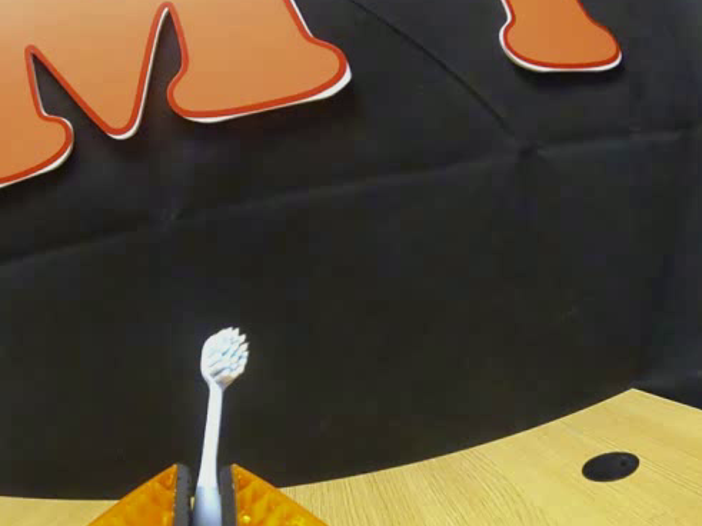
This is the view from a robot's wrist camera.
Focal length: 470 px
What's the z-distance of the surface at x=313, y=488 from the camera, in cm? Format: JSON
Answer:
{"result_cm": 38.5}
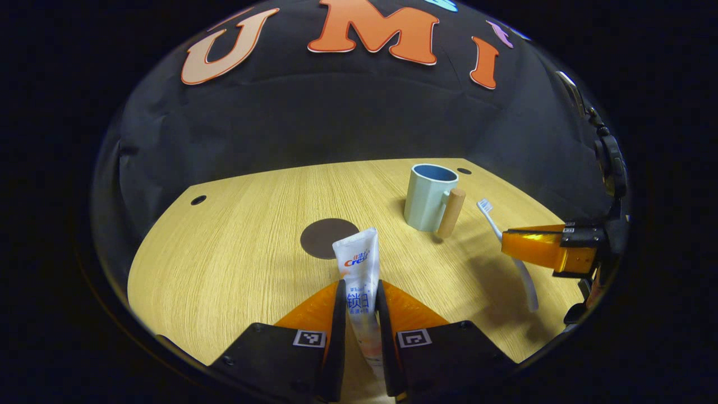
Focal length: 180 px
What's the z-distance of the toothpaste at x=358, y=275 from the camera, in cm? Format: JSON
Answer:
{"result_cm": 13.4}
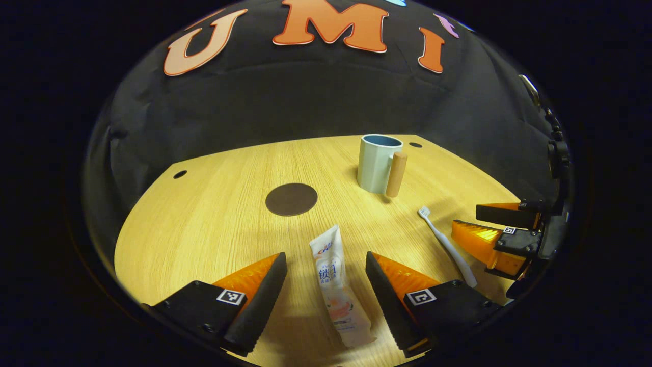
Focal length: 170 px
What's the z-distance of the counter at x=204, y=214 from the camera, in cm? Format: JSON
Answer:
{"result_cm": 21.7}
